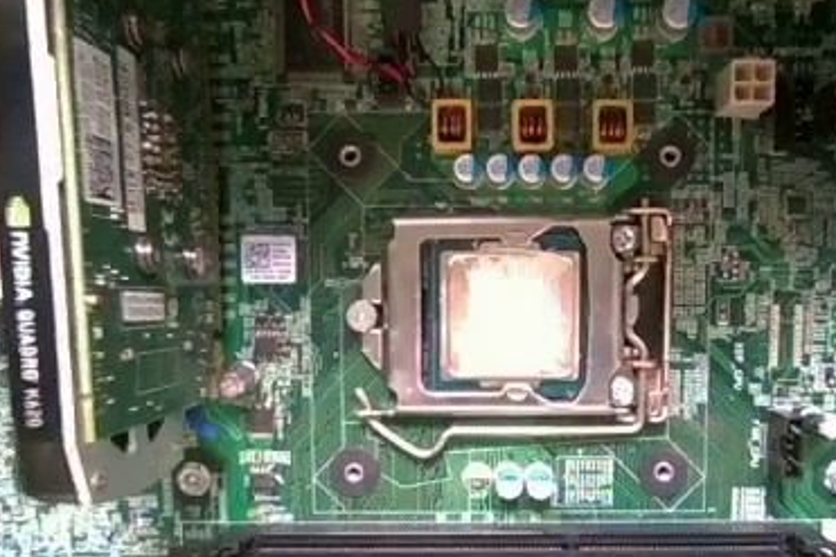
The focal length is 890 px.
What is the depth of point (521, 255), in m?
0.207
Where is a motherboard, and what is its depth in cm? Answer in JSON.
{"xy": [318, 190], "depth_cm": 21.0}
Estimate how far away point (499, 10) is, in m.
0.205
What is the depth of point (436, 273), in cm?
20.8
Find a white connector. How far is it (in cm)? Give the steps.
Pixel: (749, 77)
Endpoints: (746, 59), (746, 118)
Span in pixels = 118 − 59 = 59 px
Physical span ≈ 1.3 cm
Distance = focal length × physical span ÷ span in pixels = 890 × 1.3 ÷ 59 = 19.6 cm
